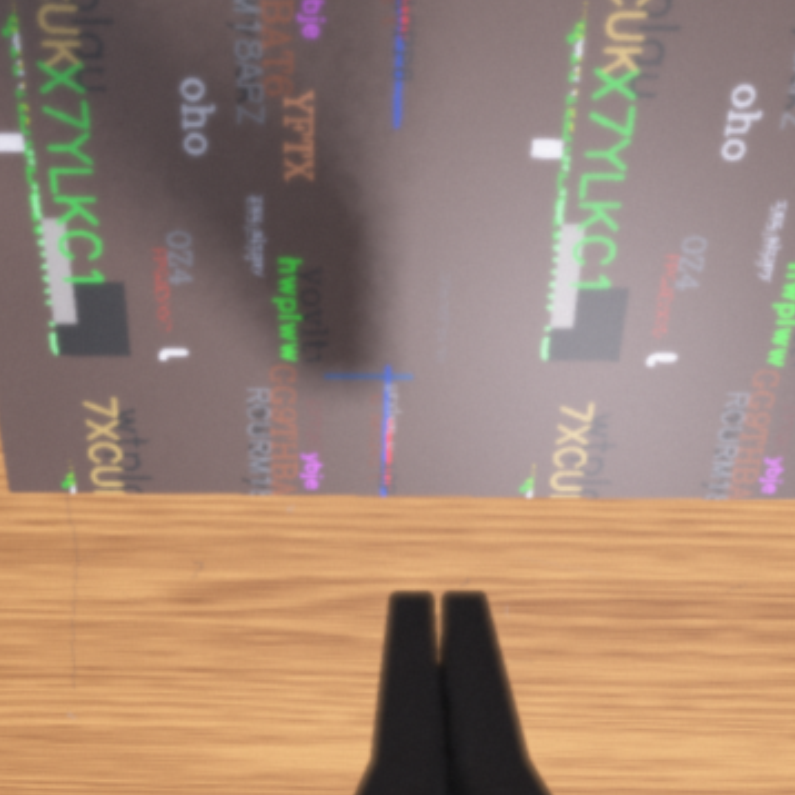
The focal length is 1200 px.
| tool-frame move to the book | right: 0.8 cm, up: 4.8 cm, forward: 3.8 cm |
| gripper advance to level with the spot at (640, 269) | 3.9 cm |
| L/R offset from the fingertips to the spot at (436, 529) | right: 0.4 cm |
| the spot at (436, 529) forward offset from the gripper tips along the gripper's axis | 6.3 cm |
